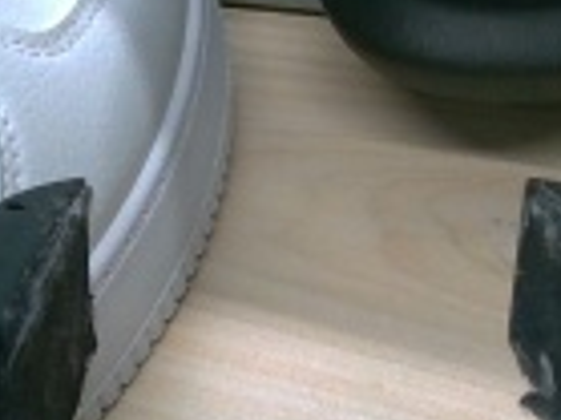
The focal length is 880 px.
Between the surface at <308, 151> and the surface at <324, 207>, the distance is 1.8cm.
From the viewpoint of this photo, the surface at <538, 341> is 9.8cm away.
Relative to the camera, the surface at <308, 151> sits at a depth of 20.5cm.
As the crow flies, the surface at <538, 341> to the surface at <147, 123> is 8.9cm.
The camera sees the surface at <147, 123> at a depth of 16.3cm.
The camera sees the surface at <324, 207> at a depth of 19.3cm.
